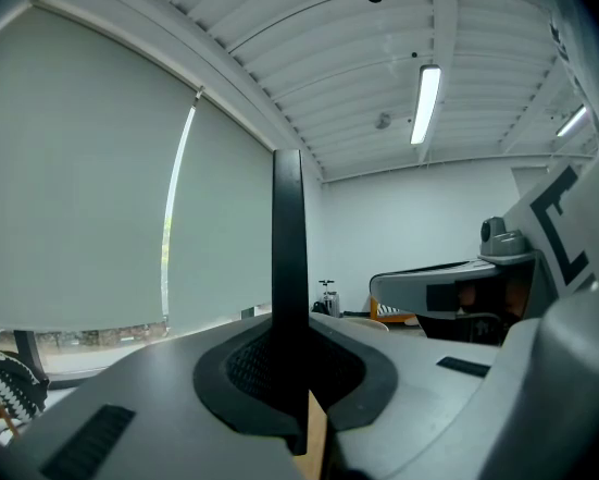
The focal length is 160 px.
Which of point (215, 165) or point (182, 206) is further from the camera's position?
point (215, 165)

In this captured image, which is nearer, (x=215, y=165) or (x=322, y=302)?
(x=215, y=165)

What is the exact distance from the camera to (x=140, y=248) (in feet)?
2.397

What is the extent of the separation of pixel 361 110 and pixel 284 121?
1.098 m

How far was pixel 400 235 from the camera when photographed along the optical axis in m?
3.010

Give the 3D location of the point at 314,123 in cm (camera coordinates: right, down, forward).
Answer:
(24.8, -174.0, 212.7)

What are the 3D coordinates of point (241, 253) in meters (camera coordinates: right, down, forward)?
(-0.560, 0.130, 1.534)

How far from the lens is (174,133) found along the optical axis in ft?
2.971

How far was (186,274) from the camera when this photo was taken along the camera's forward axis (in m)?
0.999

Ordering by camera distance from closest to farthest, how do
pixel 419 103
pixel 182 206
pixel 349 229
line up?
pixel 182 206
pixel 419 103
pixel 349 229

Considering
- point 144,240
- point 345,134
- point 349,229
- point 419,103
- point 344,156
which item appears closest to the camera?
point 144,240

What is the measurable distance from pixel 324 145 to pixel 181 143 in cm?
237.1

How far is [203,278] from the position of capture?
112.7 centimetres

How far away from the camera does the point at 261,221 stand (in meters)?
1.869

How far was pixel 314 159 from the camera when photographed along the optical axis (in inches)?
119.56

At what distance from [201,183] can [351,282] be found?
3125 millimetres

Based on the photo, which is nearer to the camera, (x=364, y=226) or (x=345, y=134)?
(x=345, y=134)

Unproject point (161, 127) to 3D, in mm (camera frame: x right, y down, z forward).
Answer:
(-994, -812, 803)

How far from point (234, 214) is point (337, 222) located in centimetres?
254.8

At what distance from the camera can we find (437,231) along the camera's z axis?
107.06 inches

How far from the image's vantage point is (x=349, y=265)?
3342 mm

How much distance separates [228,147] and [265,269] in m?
1.398

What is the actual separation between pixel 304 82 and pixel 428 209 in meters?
3.139
